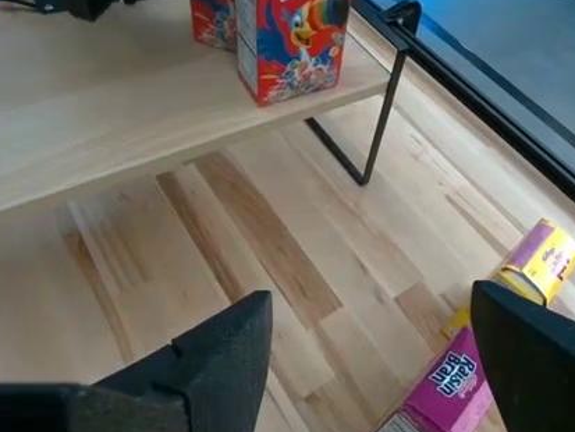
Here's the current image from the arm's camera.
Of the two, the point at x=309, y=342 and the point at x=494, y=315, the farther is the point at x=309, y=342.
For the point at x=558, y=49 versus the point at x=290, y=238, the deeper object is the point at x=558, y=49.
As the crow flies, the point at x=84, y=378 to the point at x=494, y=315 is 0.373 meters.
The point at x=34, y=342 lies at roughly 0.396 meters from the camera.
Between the point at x=462, y=52 and the point at x=84, y=378, the object deeper in the scene is the point at x=462, y=52.
The distance of the point at x=558, y=49 from the point at x=309, y=342 is about 2.583 meters.
The distance of the point at x=290, y=238 from the point at x=462, y=52 is about 2.162 meters.
